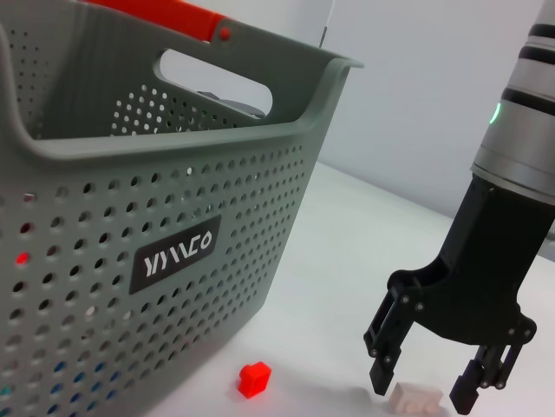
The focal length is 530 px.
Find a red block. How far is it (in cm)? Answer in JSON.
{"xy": [253, 379], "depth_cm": 31.1}
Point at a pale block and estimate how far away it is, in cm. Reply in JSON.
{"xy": [415, 400], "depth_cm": 34.2}
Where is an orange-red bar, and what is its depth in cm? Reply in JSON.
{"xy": [174, 14], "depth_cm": 42.1}
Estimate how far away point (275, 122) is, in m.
0.396
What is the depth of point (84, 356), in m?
0.205
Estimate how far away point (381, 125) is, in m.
0.846
